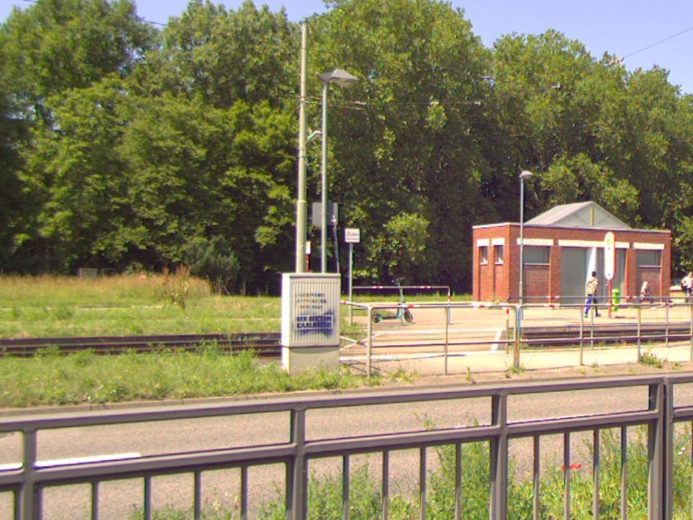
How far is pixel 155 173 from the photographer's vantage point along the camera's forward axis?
5127 cm

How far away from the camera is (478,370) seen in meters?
12.3

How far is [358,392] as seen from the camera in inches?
439

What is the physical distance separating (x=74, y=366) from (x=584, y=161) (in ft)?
195

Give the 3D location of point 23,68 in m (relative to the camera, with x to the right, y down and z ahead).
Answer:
(-24.09, -14.08, 68.31)

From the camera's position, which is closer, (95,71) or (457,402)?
(457,402)

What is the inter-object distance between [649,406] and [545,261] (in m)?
23.9

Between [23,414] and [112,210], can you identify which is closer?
[23,414]

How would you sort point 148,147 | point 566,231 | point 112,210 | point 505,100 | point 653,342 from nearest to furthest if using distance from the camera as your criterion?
point 653,342 < point 566,231 < point 112,210 < point 148,147 < point 505,100

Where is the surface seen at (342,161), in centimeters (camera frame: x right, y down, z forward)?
(-10, -618, 5432)

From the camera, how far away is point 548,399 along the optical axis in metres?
10.00

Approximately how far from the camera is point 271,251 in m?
54.2

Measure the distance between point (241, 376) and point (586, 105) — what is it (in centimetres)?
6731

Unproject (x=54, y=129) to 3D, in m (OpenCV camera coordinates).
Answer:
(-22.64, -10.00, 70.51)

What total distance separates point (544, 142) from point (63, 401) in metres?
65.9

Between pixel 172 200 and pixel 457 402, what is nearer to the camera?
pixel 457 402

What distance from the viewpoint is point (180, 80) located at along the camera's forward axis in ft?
200

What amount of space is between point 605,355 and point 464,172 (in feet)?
147

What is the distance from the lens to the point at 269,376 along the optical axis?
11.1 meters

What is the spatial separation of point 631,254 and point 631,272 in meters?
0.78

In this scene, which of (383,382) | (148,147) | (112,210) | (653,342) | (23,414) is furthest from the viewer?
(148,147)

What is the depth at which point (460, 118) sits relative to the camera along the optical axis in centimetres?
6369

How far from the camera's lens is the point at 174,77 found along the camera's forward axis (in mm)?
61132
